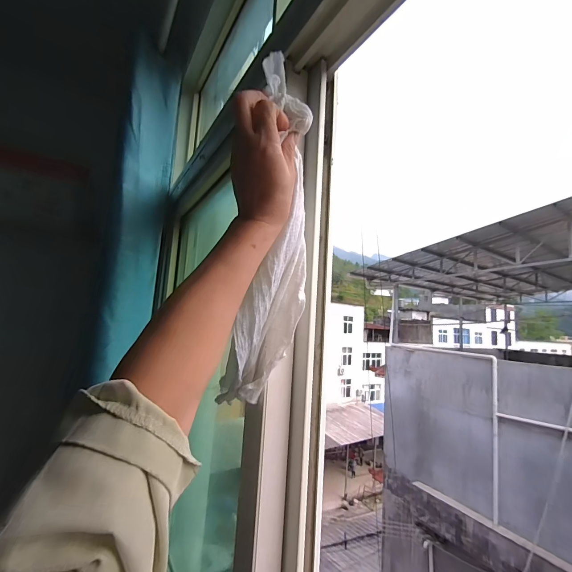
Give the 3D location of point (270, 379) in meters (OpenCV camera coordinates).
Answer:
(-0.020, 0.120, 0.384)

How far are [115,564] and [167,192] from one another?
99.7 cm

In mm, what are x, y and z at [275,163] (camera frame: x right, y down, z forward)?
(-10, -122, 296)

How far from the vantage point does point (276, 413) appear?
0.390 meters

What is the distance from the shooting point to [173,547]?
38.88 inches

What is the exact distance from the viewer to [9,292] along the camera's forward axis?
205.8 centimetres

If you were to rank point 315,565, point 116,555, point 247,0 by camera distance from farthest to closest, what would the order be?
point 247,0 > point 315,565 > point 116,555

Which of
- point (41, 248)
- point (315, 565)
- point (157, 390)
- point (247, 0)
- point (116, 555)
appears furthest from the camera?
point (41, 248)

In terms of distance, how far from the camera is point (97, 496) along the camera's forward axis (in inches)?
6.16

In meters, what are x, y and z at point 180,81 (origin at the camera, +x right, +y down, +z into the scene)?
(-0.377, -0.729, 1.064)

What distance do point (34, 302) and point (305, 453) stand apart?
263.9 centimetres

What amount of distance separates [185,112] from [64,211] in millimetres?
901

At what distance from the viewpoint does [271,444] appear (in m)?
0.383

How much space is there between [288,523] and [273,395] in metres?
0.161

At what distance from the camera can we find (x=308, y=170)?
1.434 feet

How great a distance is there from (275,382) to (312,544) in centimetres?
20.6

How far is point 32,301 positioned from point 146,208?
199.0cm

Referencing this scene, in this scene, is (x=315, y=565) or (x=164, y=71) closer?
(x=315, y=565)

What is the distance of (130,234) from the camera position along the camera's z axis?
870 millimetres

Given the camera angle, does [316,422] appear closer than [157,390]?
No

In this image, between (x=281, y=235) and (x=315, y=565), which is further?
(x=315, y=565)

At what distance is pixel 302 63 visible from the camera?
1.439ft

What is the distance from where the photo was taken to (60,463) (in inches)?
6.67
